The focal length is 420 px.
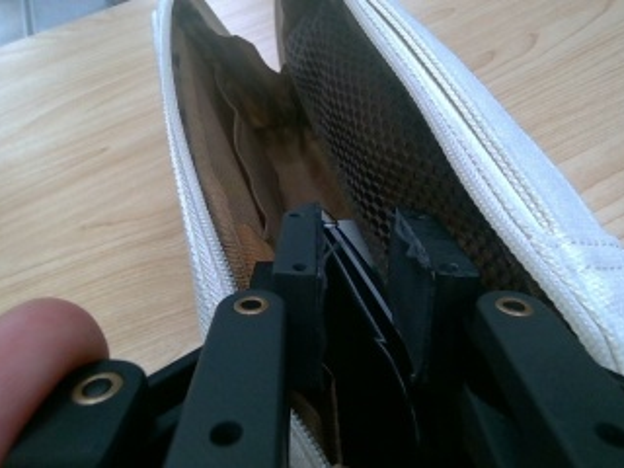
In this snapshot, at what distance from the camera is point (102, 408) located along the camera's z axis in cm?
5.7

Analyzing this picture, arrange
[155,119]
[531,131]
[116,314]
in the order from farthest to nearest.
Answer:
1. [155,119]
2. [531,131]
3. [116,314]

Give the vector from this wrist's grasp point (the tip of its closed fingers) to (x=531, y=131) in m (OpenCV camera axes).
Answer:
(0.112, -0.064, 0.120)

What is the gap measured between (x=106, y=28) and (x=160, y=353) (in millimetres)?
301

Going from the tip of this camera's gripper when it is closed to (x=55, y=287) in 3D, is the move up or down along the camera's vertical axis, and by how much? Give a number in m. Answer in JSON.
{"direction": "down", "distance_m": 0.019}

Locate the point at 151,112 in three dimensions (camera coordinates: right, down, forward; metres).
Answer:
(-0.108, -0.081, 0.283)

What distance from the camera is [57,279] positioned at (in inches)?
8.48

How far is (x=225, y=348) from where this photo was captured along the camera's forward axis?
63 millimetres

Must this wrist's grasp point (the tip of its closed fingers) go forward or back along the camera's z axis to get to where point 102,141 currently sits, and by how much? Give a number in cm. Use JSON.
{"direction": "forward", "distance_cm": 15.9}

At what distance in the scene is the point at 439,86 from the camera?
84mm

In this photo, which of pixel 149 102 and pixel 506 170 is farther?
pixel 149 102

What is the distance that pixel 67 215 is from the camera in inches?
9.41

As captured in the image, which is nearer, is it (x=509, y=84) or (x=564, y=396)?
(x=564, y=396)

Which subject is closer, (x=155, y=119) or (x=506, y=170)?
(x=506, y=170)

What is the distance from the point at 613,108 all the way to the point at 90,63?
14.10 inches

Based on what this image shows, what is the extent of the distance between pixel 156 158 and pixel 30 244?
83 millimetres

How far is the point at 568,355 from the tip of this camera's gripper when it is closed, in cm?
6.1

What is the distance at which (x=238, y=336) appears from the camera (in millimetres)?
65

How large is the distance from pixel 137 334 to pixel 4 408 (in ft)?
0.48

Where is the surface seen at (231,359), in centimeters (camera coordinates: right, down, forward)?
(-1.2, 1.8, 6.1)

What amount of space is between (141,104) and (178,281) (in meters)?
0.15

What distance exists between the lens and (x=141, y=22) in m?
0.35

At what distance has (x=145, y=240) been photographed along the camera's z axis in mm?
222

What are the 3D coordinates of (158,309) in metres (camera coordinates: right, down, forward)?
(-0.072, 0.035, 0.198)

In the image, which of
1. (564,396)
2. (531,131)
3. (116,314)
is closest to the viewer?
(564,396)

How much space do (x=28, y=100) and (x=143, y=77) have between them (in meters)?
0.09

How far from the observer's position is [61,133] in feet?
0.93
